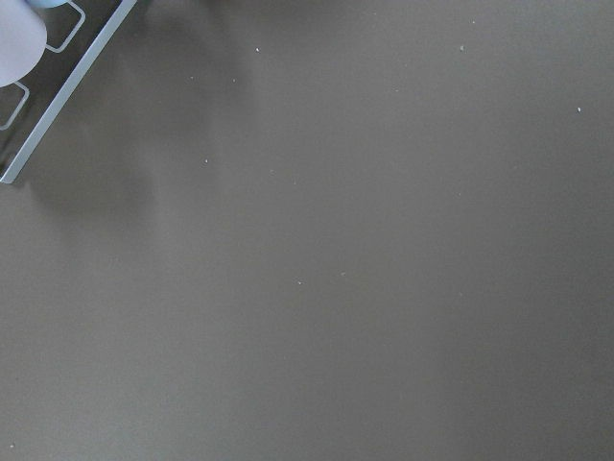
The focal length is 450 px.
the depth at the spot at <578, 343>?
380mm or so.
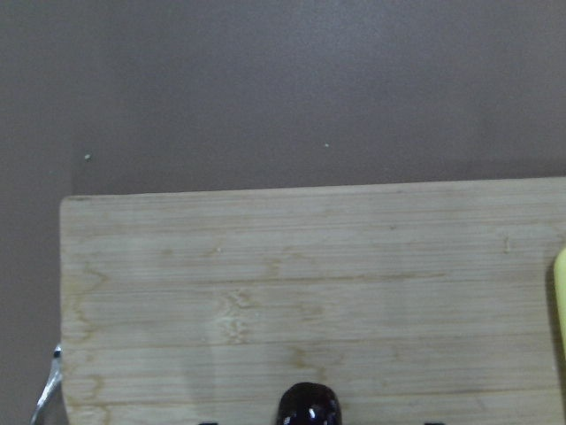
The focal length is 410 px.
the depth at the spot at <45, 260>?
187mm or so.
